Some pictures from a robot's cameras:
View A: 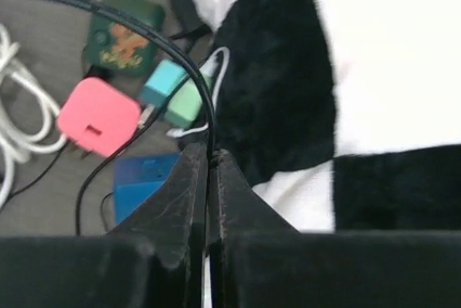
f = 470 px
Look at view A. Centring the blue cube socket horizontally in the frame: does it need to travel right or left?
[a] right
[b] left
a
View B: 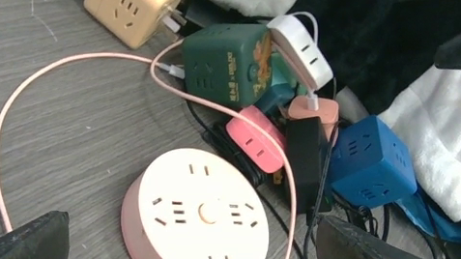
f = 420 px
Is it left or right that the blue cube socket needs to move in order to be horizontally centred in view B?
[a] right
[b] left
b
